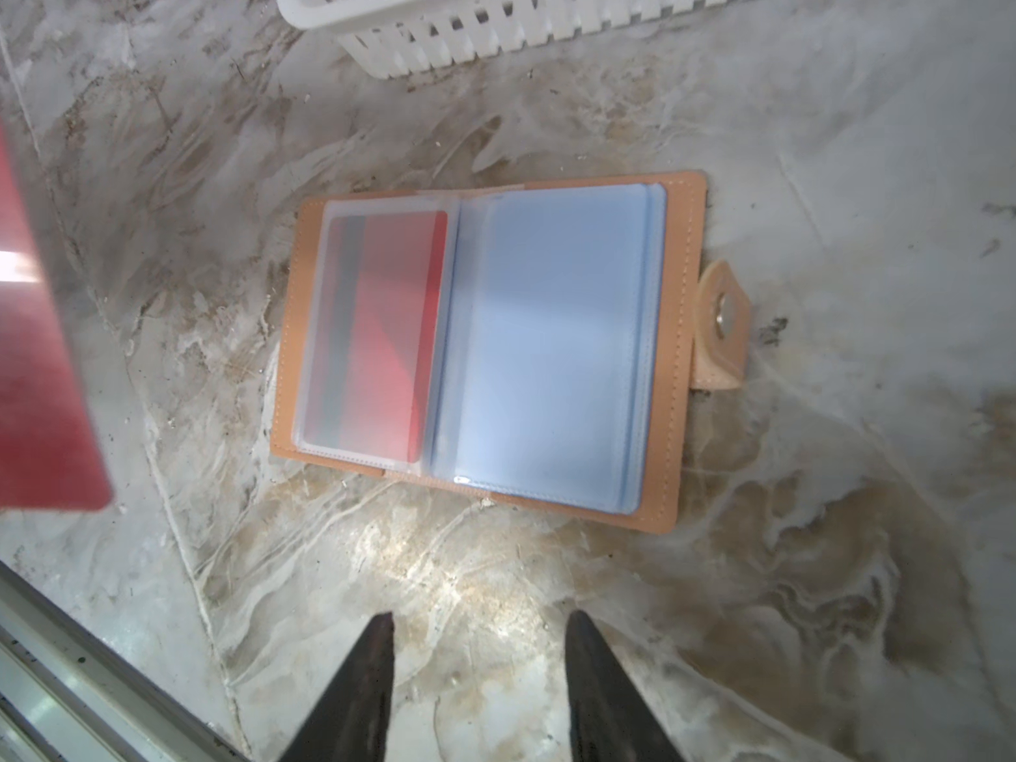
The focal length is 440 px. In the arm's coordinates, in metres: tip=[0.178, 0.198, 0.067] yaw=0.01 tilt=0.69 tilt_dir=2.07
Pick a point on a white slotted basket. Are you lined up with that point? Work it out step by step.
White slotted basket: at (399, 36)
Going straight down, the gripper lands at: (542, 574)
Offset right in the picture ≈ -0.042 m
Offset up in the picture ≈ 0.176 m
Picture right, in the arm's axes = (cos(yaw), sin(yaw)) = (cos(0.01), sin(0.01)) = (1.000, 0.010)
Picture up, in the arm's axes = (-sin(yaw), cos(yaw)) = (-0.010, 1.000)
Move = offset right × picture right + offset up × picture up = -0.042 × (1.000, 0.010) + 0.176 × (-0.010, 1.000) = (-0.044, 0.176) m
New position = tip + move = (0.178, 0.198) + (-0.044, 0.176) = (0.134, 0.374) m
Length of the move = √((-0.044)² + 0.176²) = 0.181 m
Lined up (within 0.02 m)? 0.181 ≥ 0.02, so no
